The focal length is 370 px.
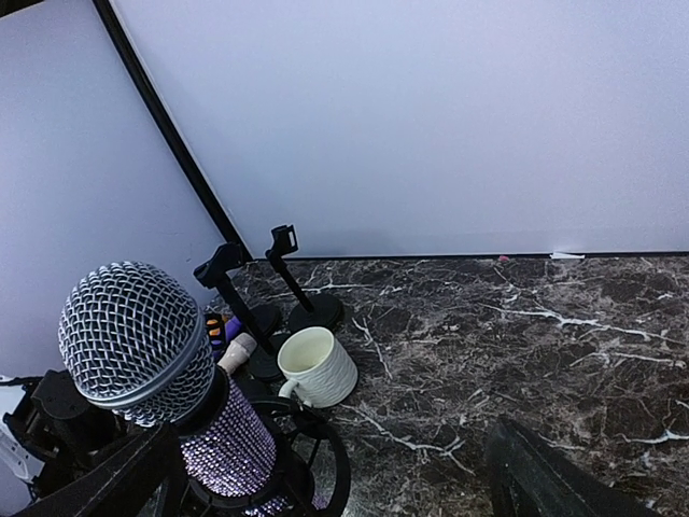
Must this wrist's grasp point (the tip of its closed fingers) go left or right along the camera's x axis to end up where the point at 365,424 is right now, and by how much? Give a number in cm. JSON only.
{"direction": "right", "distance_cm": 4.2}

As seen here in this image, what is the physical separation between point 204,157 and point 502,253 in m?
0.756

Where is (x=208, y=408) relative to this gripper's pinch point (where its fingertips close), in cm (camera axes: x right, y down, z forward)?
(-4.5, 0.1, 2.5)

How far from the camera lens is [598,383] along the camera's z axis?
14.12 inches

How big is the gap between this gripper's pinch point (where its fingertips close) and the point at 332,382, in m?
0.424

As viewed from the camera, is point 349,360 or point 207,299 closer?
point 349,360

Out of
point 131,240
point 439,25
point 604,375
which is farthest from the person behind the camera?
point 131,240

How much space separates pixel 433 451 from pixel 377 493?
0.085 m

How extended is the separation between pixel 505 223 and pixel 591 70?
31.0cm

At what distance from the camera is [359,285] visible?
0.738 meters

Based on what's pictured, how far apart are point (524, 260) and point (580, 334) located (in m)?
0.197

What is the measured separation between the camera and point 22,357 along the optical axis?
0.584 m

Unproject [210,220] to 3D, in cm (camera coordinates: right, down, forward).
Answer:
(-35.5, -11.1, 101.1)

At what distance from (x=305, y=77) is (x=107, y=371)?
642 mm

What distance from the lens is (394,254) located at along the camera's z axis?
2.629 feet

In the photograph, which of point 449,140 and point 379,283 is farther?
point 379,283

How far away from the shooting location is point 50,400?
236 millimetres

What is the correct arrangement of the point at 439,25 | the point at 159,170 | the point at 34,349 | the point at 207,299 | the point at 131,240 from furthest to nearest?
the point at 207,299 > the point at 159,170 > the point at 131,240 > the point at 34,349 > the point at 439,25

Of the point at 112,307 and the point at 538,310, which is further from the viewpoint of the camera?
the point at 538,310

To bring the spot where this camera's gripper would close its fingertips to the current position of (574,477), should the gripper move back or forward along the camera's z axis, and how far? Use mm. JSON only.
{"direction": "back", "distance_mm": 37}

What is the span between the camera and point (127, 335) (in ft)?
0.326

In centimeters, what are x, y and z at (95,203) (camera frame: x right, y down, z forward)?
(-56.8, -13.3, 74.2)

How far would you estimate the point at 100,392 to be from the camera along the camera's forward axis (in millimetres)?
97

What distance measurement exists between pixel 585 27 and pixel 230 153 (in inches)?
30.43

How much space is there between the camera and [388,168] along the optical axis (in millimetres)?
668

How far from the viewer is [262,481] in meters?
0.147

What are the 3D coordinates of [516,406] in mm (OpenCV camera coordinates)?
(225, 183, 395)
